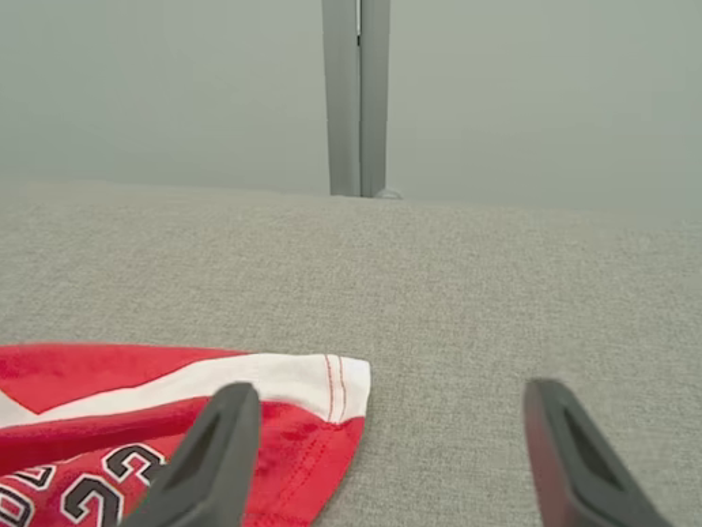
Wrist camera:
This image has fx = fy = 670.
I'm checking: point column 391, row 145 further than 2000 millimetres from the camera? no
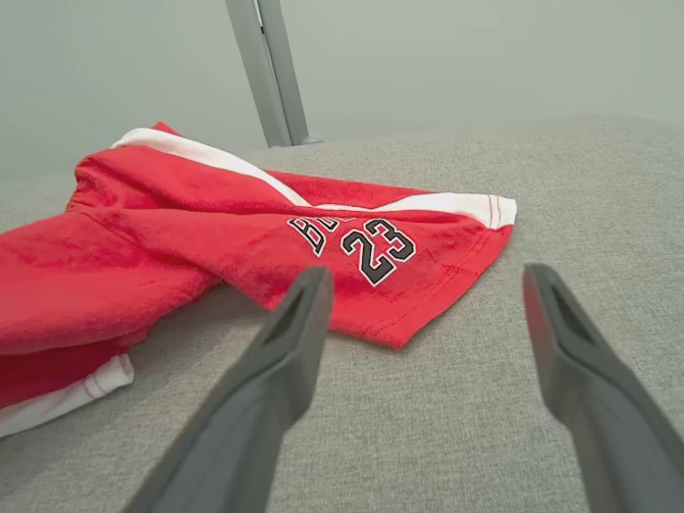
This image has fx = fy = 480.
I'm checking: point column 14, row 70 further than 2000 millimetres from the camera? no
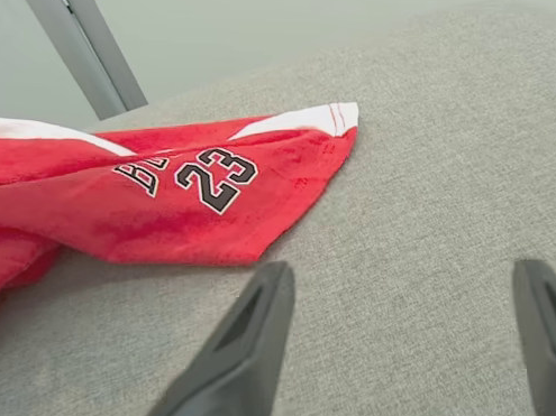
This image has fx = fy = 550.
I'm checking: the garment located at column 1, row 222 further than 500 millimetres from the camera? no
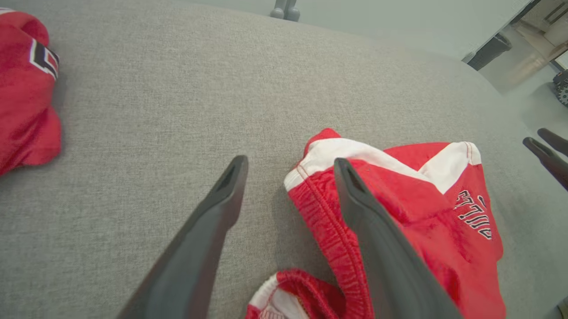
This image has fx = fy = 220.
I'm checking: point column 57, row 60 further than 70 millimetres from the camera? yes
